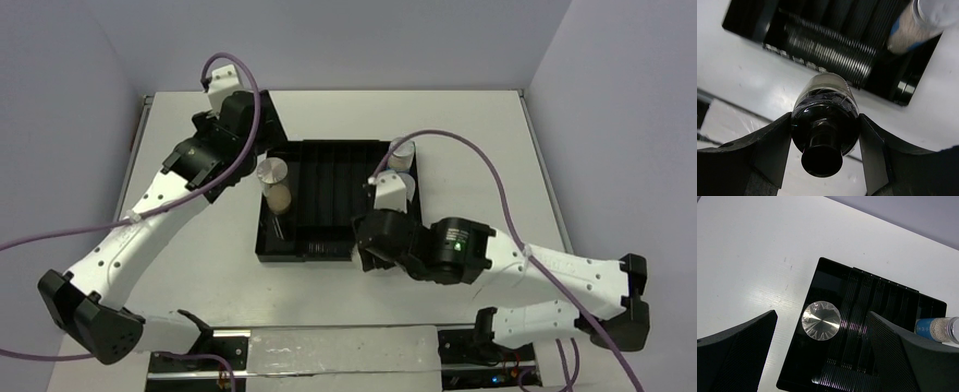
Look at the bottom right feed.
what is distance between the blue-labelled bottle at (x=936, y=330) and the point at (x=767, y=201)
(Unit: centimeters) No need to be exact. 57 cm or so.
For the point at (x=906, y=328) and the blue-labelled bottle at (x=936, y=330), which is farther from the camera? The point at (x=906, y=328) is the farther one.
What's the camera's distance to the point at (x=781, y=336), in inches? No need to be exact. Its depth is about 16 in.
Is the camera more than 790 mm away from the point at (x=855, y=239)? no
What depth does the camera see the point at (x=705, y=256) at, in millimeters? About 413 mm.
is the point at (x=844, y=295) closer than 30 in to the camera yes
